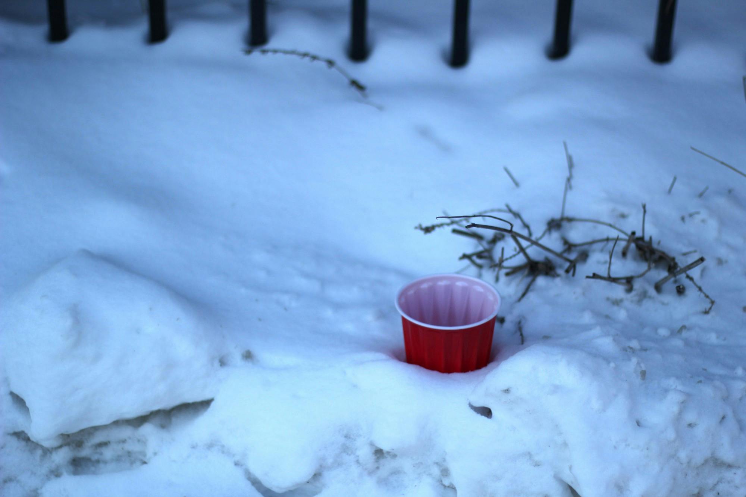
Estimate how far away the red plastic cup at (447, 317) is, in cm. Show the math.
Edges: (395, 303), (500, 303)
Real size: about 27.3 cm
Size in the image = 500 - 395 = 105 px
Focal length: about 680 px
Depth = focal length * real size / size in the image = 680 * 27.3 / 105 = 176.8 cm
